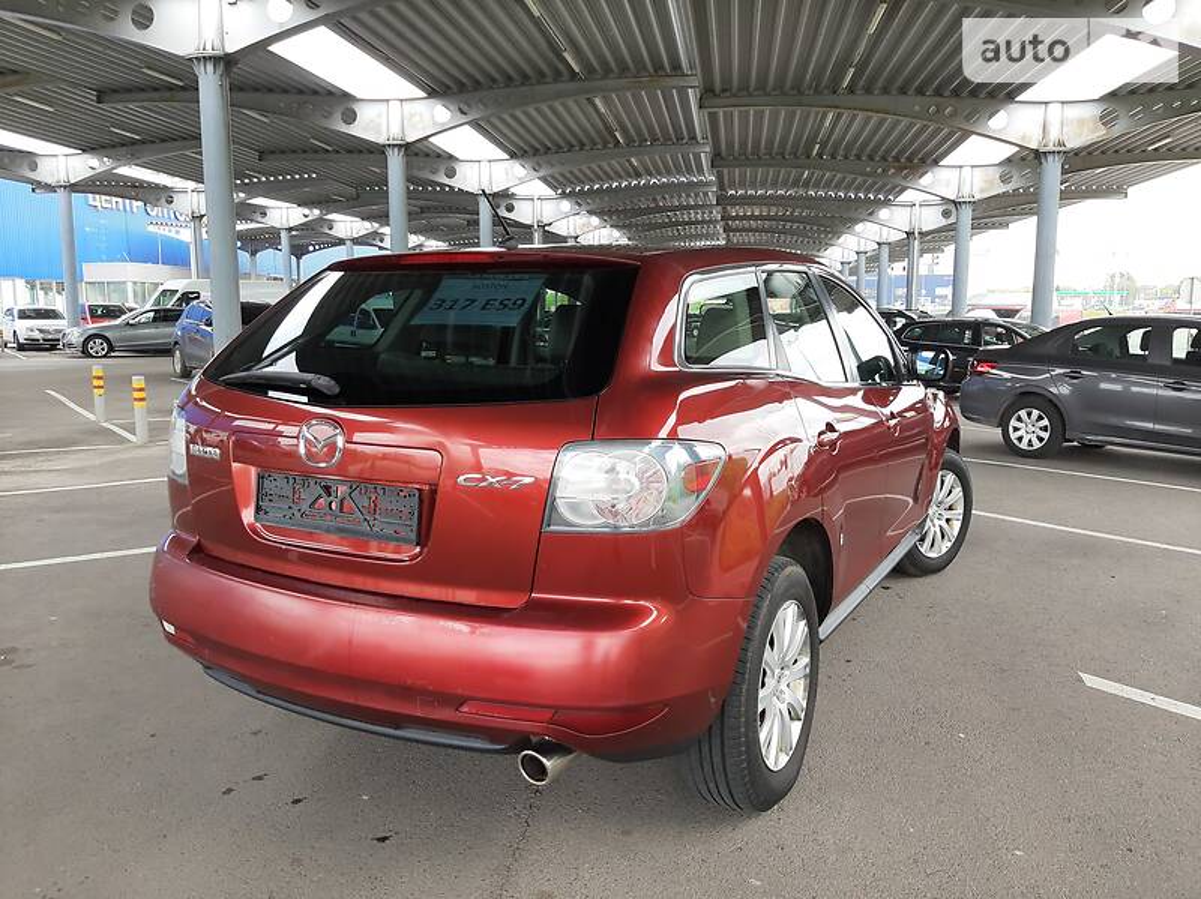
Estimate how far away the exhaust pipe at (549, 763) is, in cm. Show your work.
Endpoints: (559, 743), (523, 779)
Physical span ≈ 11.9 cm
Span in the image = √((559 - 523)² + (779 - 743)²) = 51 px
Focal length ≈ 900 px
Distance from the camera = focal length · physical span / span in the image = 900 · 11.9 / 51 = 210.0 cm
